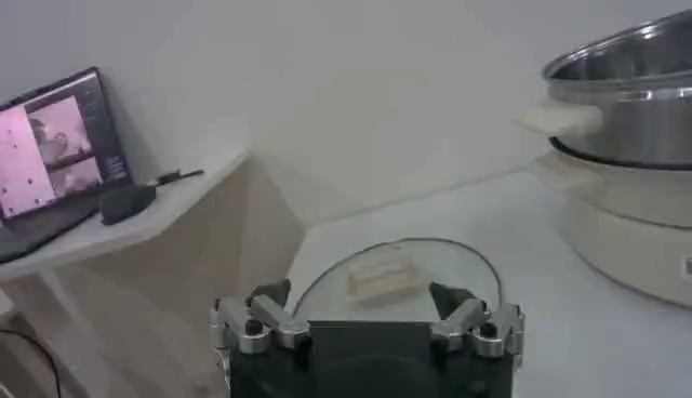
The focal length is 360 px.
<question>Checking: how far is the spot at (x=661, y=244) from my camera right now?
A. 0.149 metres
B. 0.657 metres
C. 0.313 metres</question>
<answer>C. 0.313 metres</answer>
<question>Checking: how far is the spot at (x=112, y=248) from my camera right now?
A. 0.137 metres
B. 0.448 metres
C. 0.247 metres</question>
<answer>B. 0.448 metres</answer>
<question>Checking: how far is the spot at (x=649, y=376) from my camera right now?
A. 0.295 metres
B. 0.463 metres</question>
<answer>A. 0.295 metres</answer>
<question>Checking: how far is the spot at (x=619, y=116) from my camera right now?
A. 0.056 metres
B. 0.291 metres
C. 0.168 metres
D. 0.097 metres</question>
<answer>B. 0.291 metres</answer>
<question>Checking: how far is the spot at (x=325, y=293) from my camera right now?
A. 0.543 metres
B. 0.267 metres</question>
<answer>A. 0.543 metres</answer>
